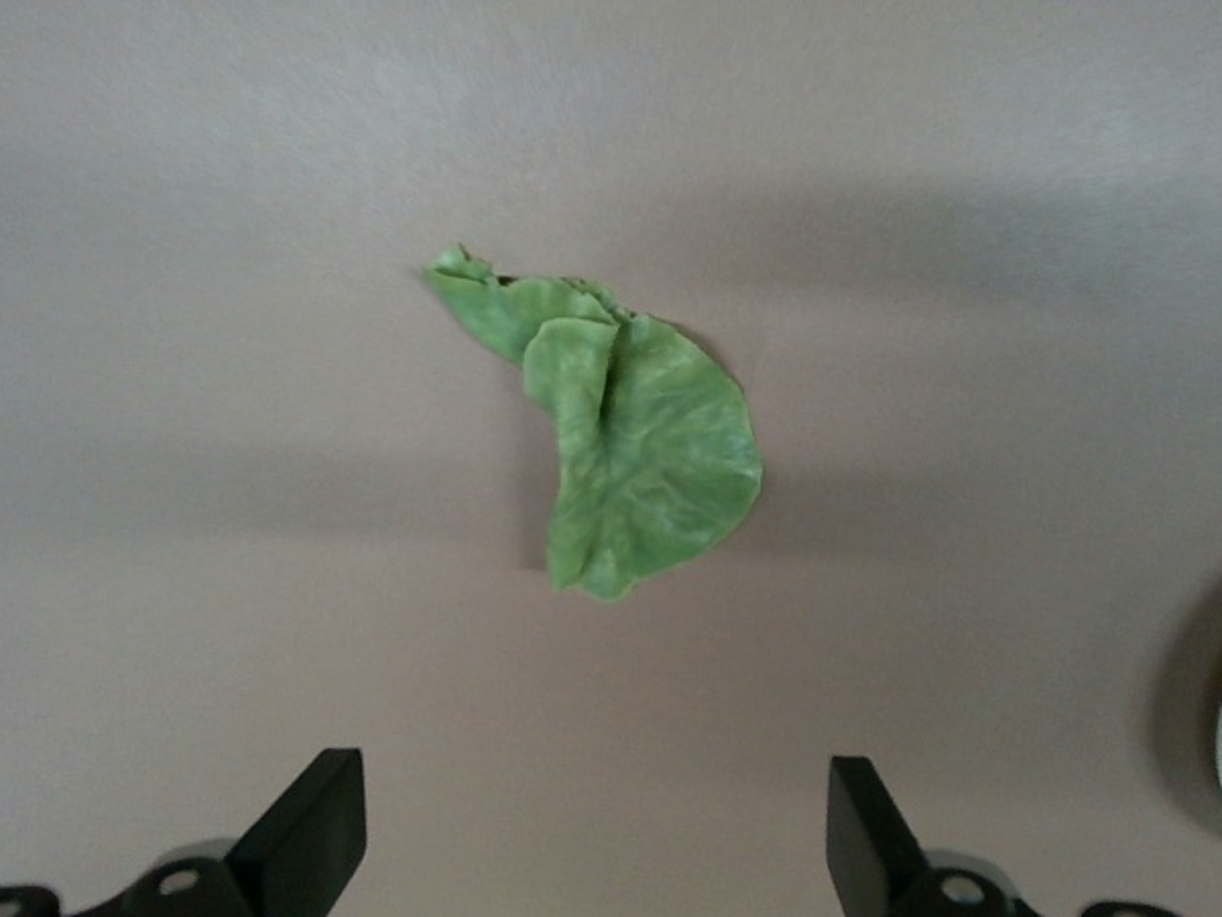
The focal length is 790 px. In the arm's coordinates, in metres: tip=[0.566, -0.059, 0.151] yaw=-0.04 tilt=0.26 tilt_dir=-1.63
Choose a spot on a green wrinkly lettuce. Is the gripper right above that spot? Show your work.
Green wrinkly lettuce: pixel (661, 462)
Going straight down, the gripper lands at: (621, 526)
Gap right in the image: about 0.016 m
Gap up in the image: about 0.025 m
Image right, in the arm's axes = (cos(yaw), sin(yaw)) = (cos(-0.04), sin(-0.04)) = (0.999, -0.040)
Image up, in the arm's axes = (-sin(yaw), cos(yaw)) = (0.040, 0.999)
Move = gap right * image right + gap up * image up = 0.016 * (0.999, -0.040) + 0.025 * (0.040, 0.999) = (0.017, 0.024) m
New position = tip + move = (0.566, -0.059) + (0.017, 0.024) = (0.583, -0.035) m
Distance to move = sqrt(0.017^2 + 0.024^2) = 0.029 m
Lined up (within 0.02 m)? 0.029 >= 0.02, so no
